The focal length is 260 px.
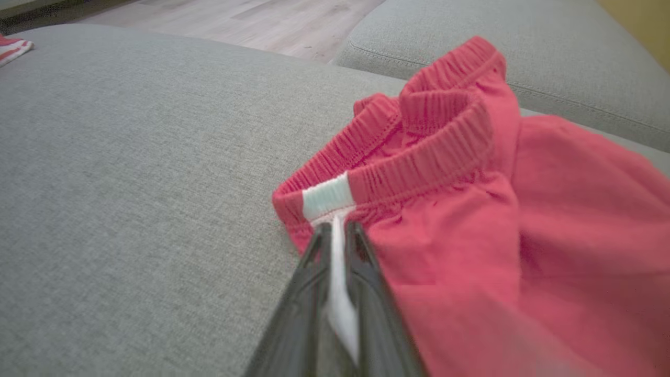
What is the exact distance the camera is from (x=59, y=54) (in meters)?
0.244

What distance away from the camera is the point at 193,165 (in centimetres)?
14.0

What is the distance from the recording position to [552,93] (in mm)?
329

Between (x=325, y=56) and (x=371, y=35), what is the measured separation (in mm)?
820

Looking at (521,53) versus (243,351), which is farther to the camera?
(521,53)

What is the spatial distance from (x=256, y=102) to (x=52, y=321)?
0.524 feet

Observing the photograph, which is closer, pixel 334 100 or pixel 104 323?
pixel 104 323

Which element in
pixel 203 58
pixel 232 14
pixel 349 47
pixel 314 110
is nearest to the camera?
pixel 314 110

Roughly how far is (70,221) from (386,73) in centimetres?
39.3

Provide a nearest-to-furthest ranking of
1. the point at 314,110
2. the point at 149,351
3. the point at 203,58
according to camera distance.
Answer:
1. the point at 149,351
2. the point at 314,110
3. the point at 203,58

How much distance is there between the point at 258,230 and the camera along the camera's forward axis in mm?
117

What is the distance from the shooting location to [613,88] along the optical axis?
0.320 meters

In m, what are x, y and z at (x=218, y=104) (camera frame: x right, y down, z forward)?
(-0.083, -0.074, 0.181)

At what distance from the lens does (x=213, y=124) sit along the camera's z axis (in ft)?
0.540

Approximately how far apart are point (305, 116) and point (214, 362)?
14.8 centimetres

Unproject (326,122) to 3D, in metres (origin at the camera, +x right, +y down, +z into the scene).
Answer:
(-0.006, -0.058, 0.173)

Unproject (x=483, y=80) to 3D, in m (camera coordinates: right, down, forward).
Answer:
(0.066, -0.057, 0.113)

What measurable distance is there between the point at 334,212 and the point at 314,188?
0.012m

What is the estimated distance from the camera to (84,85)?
19.7cm

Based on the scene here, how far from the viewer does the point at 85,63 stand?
0.225 m

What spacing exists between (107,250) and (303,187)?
8.9 cm

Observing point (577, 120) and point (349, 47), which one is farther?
point (349, 47)

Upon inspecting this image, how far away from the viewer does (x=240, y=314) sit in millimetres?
95
